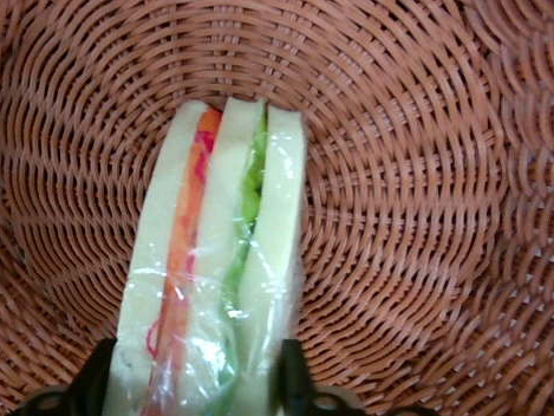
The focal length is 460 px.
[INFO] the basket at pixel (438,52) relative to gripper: 3.3 inches to the right, then 4.2 inches up, then 0.5 inches forward
